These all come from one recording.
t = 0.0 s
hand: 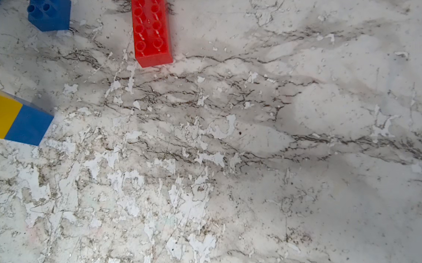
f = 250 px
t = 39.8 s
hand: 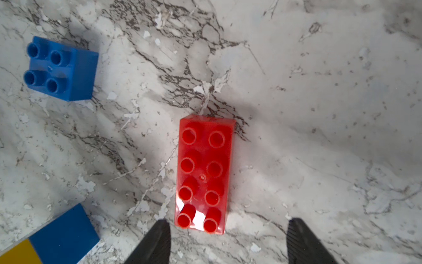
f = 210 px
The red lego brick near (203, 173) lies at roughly 128 mm from the camera.
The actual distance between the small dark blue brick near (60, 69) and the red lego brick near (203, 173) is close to 107 mm.
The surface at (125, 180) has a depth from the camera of 164 mm.
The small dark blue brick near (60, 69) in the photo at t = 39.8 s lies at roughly 136 mm from the camera.
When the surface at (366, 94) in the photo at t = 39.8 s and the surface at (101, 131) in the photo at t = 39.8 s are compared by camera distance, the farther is the surface at (101, 131) in the photo at t = 39.8 s.
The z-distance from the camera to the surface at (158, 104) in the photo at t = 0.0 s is 238 mm.
